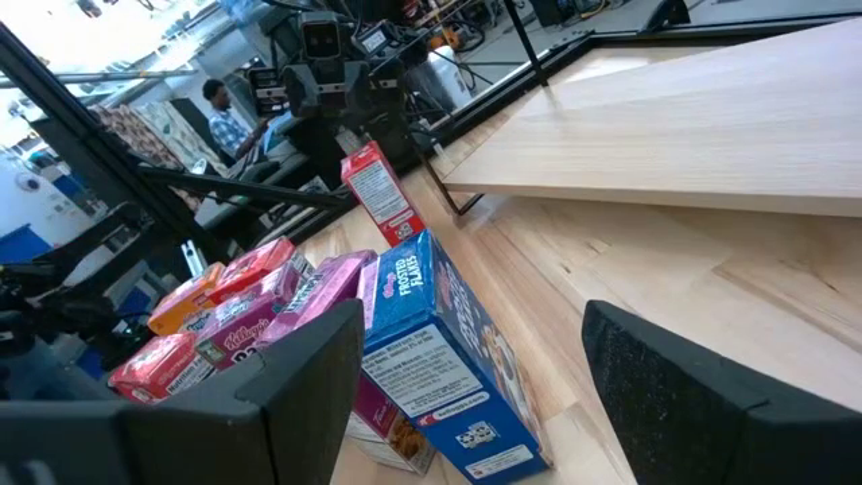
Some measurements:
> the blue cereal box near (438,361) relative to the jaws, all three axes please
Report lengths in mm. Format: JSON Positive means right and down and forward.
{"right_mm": -9, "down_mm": 50, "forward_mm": 52}
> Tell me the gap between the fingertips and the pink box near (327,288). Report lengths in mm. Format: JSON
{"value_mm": 141}
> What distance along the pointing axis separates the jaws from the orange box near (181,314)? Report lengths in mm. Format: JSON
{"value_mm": 217}
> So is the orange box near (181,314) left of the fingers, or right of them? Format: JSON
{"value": "left"}
